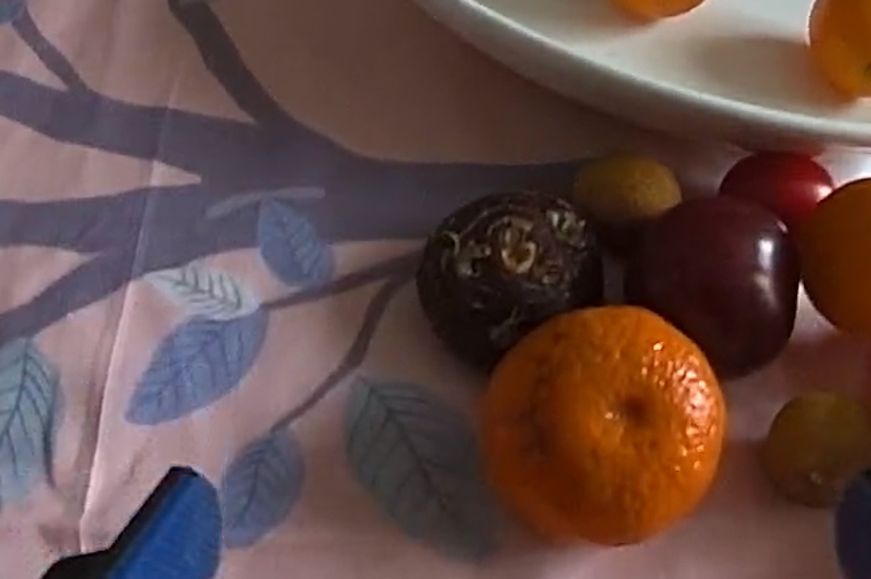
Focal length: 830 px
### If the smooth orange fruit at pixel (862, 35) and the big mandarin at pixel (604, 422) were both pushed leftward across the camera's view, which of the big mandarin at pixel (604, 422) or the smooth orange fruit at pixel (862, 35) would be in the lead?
the big mandarin

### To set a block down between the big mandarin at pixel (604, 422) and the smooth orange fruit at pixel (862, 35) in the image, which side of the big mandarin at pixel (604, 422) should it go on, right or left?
right

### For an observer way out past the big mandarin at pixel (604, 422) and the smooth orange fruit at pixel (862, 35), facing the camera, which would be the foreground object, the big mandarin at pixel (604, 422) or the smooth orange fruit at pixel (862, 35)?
the smooth orange fruit

